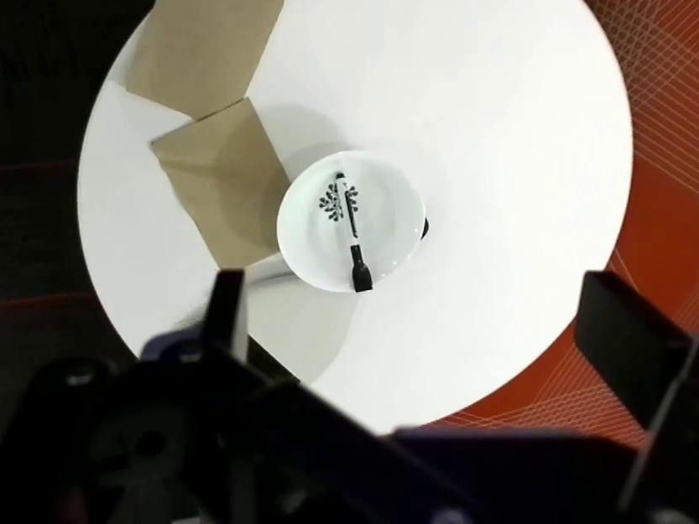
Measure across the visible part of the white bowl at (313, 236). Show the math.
True size ≈ 14.2 cm
Opposite edges: (293, 272), (401, 172)
Size in pixels = √((401 - 293)² + (272 - 172)²) = 147 px
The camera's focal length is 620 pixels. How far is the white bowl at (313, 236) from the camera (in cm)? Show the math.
Depth = focal length · true size / size in pixels = 620 · 14.2 / 147 = 59.9 cm
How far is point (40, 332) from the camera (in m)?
1.428
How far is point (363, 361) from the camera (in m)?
0.742
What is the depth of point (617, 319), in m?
0.140
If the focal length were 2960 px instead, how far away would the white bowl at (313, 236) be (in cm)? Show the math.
Depth = focal length · true size / size in pixels = 2960 · 14.2 / 147 = 285.9 cm
